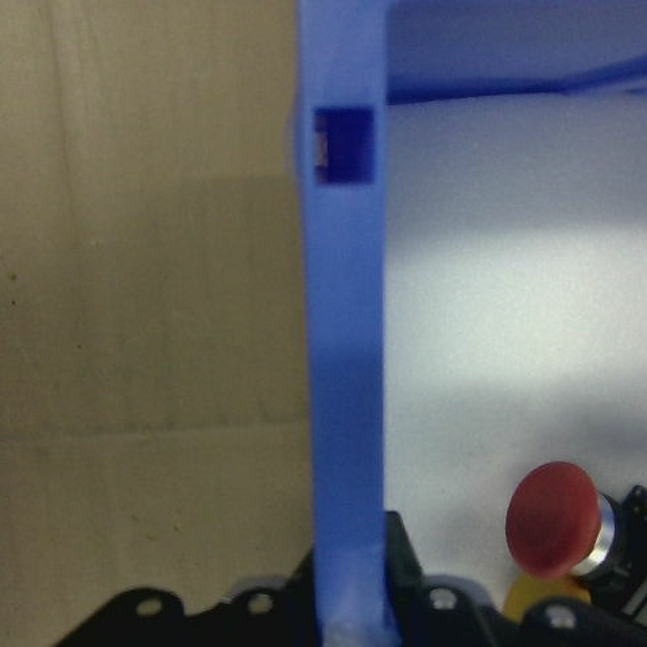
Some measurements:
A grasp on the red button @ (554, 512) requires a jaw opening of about 4.6cm.
